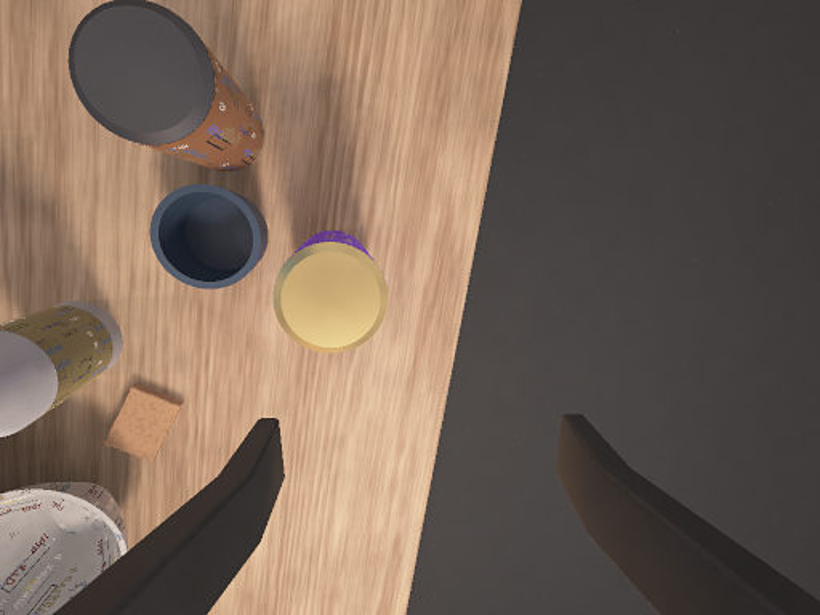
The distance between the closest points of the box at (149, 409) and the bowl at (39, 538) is 28 mm.
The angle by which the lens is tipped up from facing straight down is 16°.
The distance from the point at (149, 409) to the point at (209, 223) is 144 mm.
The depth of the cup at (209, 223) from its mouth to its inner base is 43 mm.
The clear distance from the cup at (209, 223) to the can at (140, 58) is 11 mm.
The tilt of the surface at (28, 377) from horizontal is 60°.
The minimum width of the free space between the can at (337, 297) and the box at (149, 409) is 127 mm.
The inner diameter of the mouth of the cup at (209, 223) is 55 mm.
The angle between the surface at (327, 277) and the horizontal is 0°.
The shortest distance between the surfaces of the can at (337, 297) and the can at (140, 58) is 63 mm.
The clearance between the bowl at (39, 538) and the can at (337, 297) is 189 mm.
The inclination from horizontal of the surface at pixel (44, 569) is 58°.
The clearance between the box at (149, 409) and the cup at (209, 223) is 98 mm.
